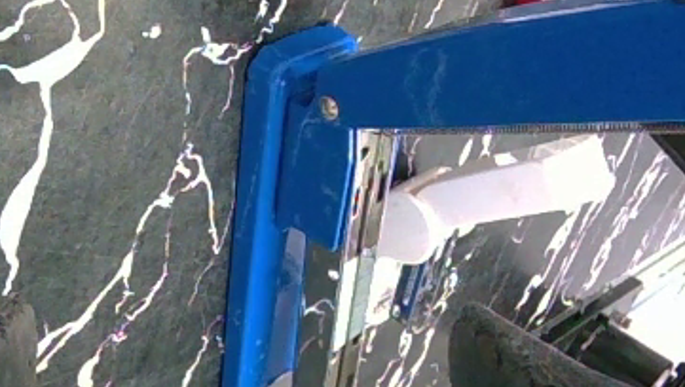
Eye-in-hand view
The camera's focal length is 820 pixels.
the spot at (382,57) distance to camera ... 18 cm
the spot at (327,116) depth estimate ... 19 cm
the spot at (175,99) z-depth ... 18 cm
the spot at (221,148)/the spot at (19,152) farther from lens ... the spot at (221,148)
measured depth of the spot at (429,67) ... 17 cm
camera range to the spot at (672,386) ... 57 cm
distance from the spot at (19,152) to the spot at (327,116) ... 7 cm
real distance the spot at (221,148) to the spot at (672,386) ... 46 cm
